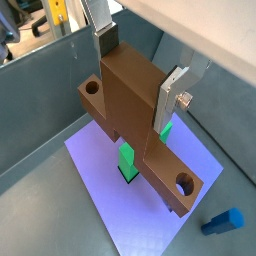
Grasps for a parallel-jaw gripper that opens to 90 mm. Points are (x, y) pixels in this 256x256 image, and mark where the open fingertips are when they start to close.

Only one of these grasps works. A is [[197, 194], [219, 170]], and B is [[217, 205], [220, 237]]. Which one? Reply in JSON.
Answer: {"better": "B", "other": "misses"}

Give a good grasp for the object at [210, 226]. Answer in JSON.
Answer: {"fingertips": [[217, 204], [232, 241]]}

